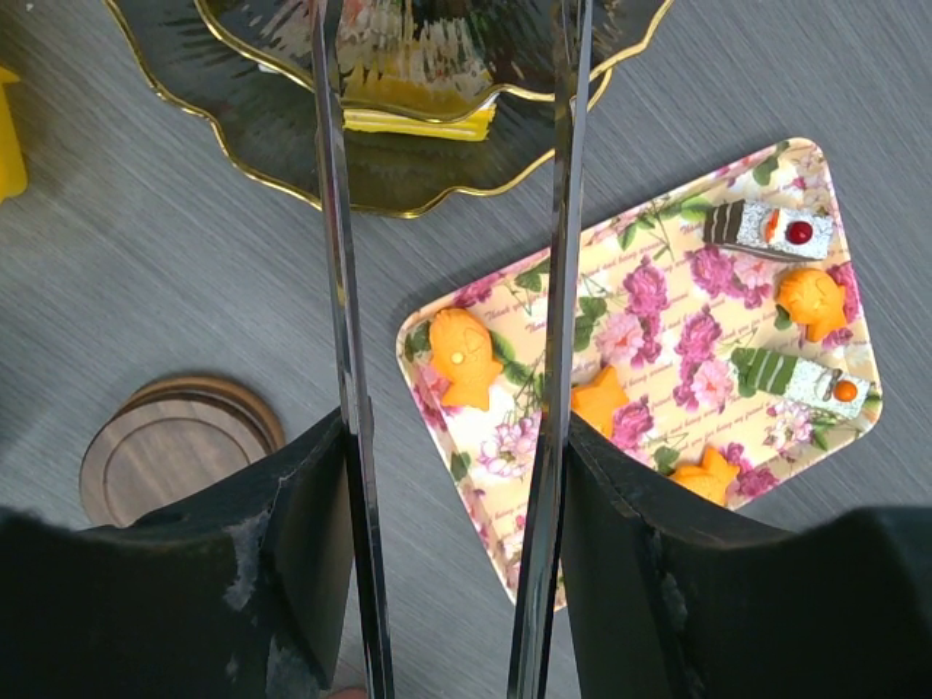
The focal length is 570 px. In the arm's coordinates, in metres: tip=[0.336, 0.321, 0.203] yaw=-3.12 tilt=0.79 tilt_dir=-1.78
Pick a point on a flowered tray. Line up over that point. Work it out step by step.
Flowered tray: pixel (667, 302)
Spot straight below the gripper: (394, 348)
Error right in the image ≈ 0.171 m
Error up in the image ≈ 0.025 m
Image right, in the arm's axes = (cos(yaw), sin(yaw)) = (cos(-3.12), sin(-3.12)) = (-1.000, -0.022)
Image up, in the arm's axes = (-sin(yaw), cos(yaw)) = (0.022, -1.000)
Move = error right × image right + error up × image up = 0.171 × (-1.000, -0.022) + 0.025 × (0.022, -1.000) = (-0.170, -0.029) m
Target = tip + move = (0.336, 0.321) + (-0.170, -0.029) = (0.166, 0.292) m
Length of the move = √((-0.170)² + (-0.029)²) = 0.172 m
Lined up already (within 0.02 m)? 0.172 ≥ 0.02, so no
